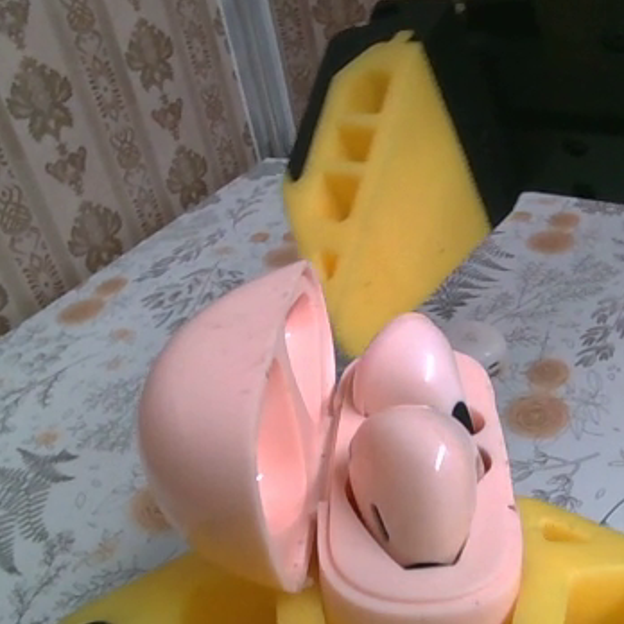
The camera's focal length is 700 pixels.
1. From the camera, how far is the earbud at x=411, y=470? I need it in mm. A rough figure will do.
64 millimeters
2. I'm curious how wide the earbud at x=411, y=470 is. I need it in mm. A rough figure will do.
12 millimeters
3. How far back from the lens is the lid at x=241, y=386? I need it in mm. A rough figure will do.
64 millimeters
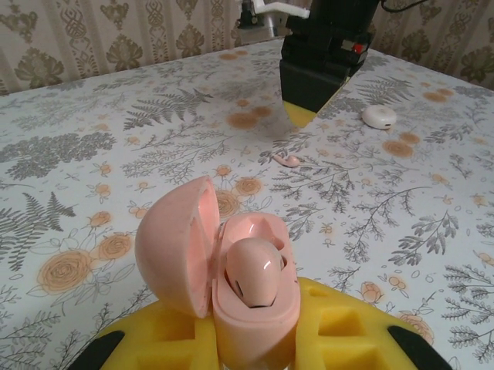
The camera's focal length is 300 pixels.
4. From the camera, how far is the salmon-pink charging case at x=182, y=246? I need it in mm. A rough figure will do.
62 millimeters
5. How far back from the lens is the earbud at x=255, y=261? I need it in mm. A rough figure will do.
66 millimeters
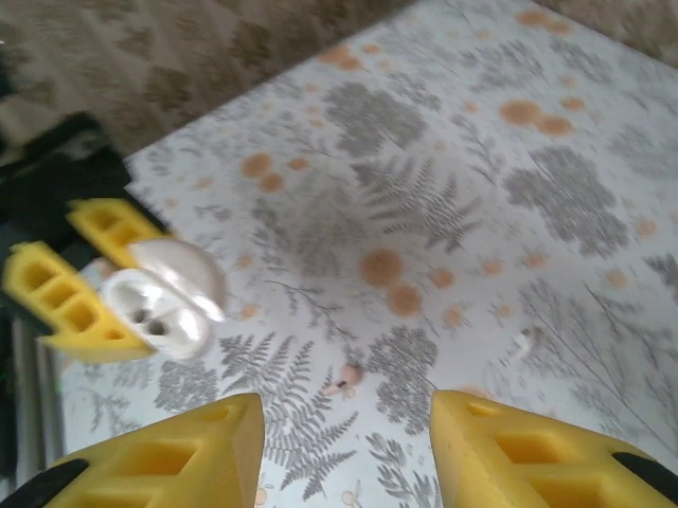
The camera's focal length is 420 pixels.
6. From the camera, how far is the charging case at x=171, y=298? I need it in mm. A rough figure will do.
168 millimeters
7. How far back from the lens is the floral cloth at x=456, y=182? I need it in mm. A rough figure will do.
418 millimeters
